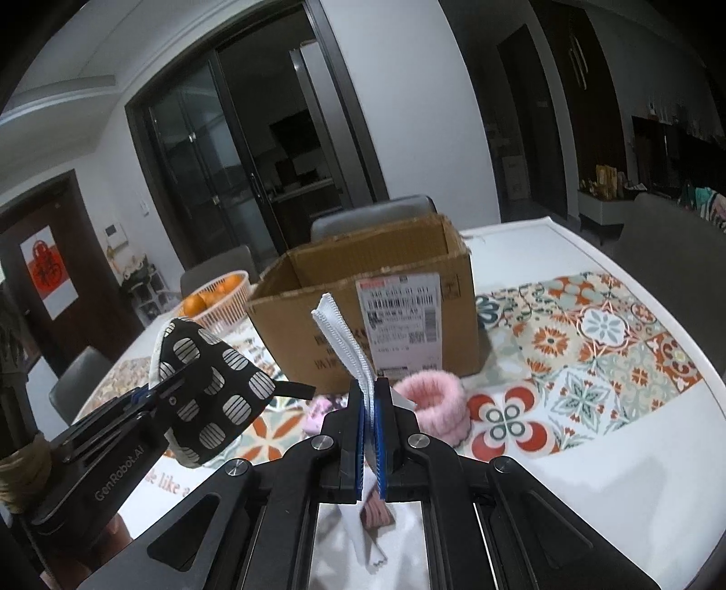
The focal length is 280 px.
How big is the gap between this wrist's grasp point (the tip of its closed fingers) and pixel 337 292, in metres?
0.139

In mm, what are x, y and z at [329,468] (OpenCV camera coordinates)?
(-11, 48, 76)

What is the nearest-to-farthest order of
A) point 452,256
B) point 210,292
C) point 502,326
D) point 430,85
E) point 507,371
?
1. point 452,256
2. point 507,371
3. point 502,326
4. point 210,292
5. point 430,85

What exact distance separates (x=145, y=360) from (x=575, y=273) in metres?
1.073

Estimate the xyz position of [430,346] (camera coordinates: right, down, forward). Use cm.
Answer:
(6.5, 3.5, 28.0)

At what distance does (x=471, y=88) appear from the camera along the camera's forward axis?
998 millimetres

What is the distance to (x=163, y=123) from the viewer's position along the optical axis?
4.069 feet

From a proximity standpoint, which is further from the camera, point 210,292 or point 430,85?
point 430,85

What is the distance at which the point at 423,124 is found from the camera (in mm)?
1155

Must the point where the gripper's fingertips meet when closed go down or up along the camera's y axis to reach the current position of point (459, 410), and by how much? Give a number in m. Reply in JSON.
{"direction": "down", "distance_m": 0.049}

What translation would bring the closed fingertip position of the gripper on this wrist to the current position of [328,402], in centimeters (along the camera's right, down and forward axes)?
(-4.4, 6.4, 17.2)

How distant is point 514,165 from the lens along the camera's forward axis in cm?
274.0

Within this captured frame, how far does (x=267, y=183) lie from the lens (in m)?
3.439

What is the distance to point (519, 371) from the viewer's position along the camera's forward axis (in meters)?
0.283

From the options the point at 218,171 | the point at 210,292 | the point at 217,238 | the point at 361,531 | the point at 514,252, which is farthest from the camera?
the point at 217,238

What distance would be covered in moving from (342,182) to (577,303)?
156.5 cm

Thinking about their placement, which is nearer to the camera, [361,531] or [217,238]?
[361,531]

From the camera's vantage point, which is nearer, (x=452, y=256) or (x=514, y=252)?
(x=452, y=256)

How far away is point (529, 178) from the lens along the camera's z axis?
2.783 metres

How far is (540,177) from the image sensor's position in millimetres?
2508

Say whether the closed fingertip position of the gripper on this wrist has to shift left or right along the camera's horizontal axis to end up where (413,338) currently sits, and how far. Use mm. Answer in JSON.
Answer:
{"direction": "right", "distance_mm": 45}

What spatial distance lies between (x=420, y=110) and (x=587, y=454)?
1481 mm

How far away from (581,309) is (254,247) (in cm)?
186.6

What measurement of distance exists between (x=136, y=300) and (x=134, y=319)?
0.158 meters

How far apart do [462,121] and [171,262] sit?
2.162 metres

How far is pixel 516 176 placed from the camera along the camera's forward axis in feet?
9.205

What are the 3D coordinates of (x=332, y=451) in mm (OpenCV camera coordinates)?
(-11, 43, 80)
